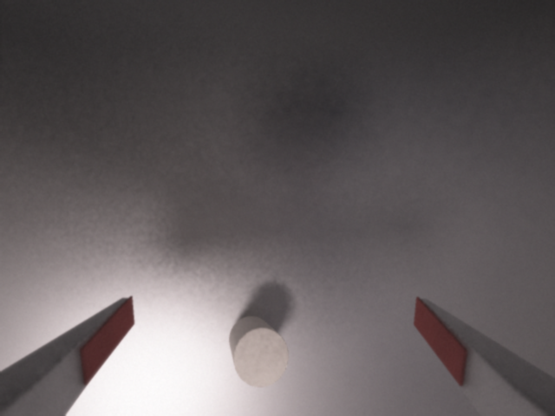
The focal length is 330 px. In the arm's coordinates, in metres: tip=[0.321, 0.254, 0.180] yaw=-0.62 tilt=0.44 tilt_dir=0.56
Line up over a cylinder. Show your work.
Cylinder: at (257, 352)
Spot straight below the gripper: (247, 295)
Error right in the picture ≈ 0.001 m
Error up in the picture ≈ -0.025 m
Picture right, in the arm's axes = (cos(yaw), sin(yaw)) = (cos(-0.62), sin(-0.62)) = (0.814, -0.581)
Picture up, in the arm's axes = (-sin(yaw), cos(yaw)) = (0.581, 0.814)
Move = error right × picture right + error up × picture up = 0.001 × (0.814, -0.581) + (-0.025) × (0.581, 0.814) = (-0.014, -0.021) m
Target = tip + move = (0.321, 0.254) + (-0.014, -0.021) = (0.307, 0.233) m
Distance to move = √((-0.014)² + (-0.021)²) = 0.025 m
Lined up to begin with (within 0.02 m)? 0.025 ≥ 0.02, so no
